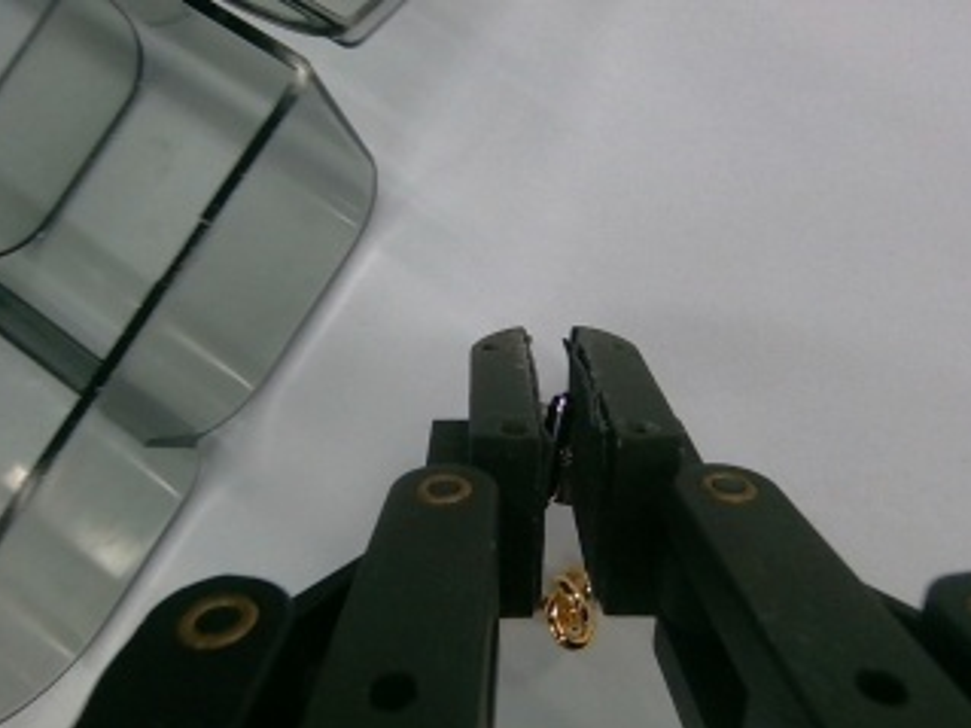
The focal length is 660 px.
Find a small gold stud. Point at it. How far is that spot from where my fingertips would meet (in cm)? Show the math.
Where the fingertips would meet: at (562, 403), depth ~ 11.2 cm
Small gold stud: at (567, 604), depth ~ 11.1 cm
Forward = object depth - fingertip depth = 11.1 - 11.2 = -0.1 cm
Right of the fingertips ~ 0.1 cm
Down from the fingertips ~ 3.4 cm
Straight-line distance = sqrt(forward**2 + right**2 + down**2) = sqrt((-0.1)**2 + 0.1**2 + 3.4**2) = 3.4 cm
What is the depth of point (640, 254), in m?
0.126
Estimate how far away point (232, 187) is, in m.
0.088
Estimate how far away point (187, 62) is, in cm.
13.9
